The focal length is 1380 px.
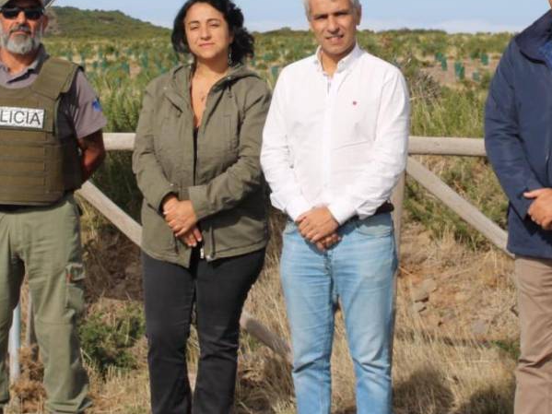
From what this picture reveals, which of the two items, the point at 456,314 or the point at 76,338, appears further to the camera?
the point at 456,314

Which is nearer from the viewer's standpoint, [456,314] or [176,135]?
[176,135]

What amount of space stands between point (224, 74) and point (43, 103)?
78cm

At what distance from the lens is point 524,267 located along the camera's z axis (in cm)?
525

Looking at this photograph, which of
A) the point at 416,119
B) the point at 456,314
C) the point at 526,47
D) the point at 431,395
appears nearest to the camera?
the point at 526,47

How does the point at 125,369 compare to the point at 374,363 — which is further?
the point at 125,369

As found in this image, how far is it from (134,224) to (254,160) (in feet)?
7.66

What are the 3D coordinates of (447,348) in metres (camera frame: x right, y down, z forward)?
(0.96, 0.79, 7.74)

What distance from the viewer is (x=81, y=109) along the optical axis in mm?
6078

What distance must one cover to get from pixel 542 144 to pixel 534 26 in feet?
1.53

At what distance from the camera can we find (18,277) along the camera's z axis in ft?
20.2

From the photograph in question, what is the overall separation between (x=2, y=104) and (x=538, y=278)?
2391 mm

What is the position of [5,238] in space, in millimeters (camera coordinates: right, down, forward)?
(-1166, 134, 5997)

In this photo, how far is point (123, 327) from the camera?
848cm

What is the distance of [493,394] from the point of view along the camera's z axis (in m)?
7.04

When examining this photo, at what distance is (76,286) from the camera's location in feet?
20.0

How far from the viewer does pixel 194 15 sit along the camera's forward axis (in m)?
5.84

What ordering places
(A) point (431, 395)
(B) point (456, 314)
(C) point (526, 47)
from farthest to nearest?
(B) point (456, 314) > (A) point (431, 395) > (C) point (526, 47)

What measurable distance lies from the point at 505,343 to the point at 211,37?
107 inches

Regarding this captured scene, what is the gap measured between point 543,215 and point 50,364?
231 centimetres

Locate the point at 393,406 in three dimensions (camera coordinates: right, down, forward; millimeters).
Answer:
(614, 1035, 7177)

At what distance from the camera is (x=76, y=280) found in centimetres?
606

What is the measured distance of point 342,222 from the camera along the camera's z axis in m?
5.36
